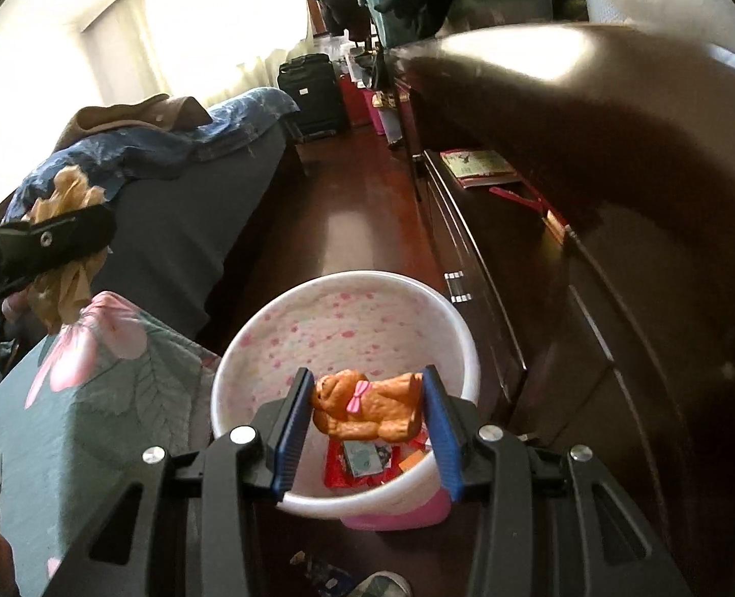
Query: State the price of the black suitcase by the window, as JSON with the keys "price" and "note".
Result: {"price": null, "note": "The price can't be told from the photo."}
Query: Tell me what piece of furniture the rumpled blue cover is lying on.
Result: On the bed
Query: i need the depth for pixel (373, 149)
In cm, please. Format: JSON
Result: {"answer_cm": 184.3}
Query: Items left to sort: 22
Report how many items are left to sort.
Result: 22 items
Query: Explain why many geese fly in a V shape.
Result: Flying in a V lets each goose save energy by using the lift from the bird ahead.
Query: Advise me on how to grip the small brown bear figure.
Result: Hold it gently but firmly around both ends so it doesn't slip or get scratched.
